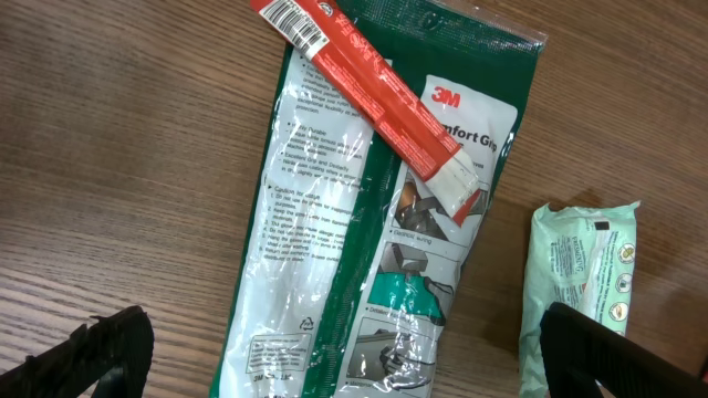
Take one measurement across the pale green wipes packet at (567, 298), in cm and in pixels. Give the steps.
Actual size: about 6.9 cm
Opposite edges: (523, 295), (630, 303)
Apparent size = sqrt((630 - 523)^2 + (303 - 295)^2) = 107 px
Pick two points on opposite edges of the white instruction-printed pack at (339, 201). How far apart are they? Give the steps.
Actual size: about 12.4 cm
Opposite edges: (259, 183), (476, 233)
Apparent size = sqrt((476 - 259)^2 + (233 - 183)^2) = 223 px
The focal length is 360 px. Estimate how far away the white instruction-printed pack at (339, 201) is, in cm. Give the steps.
Distance from the camera = focal length * actual size / apparent size = 360 * 12.4 / 223 = 20.0 cm
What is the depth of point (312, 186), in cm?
18.9
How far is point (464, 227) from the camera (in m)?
0.20
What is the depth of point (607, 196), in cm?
23.8
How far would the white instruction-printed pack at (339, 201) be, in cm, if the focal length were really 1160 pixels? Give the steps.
Distance from the camera = focal length * actual size / apparent size = 1160 * 12.4 / 223 = 64.5 cm
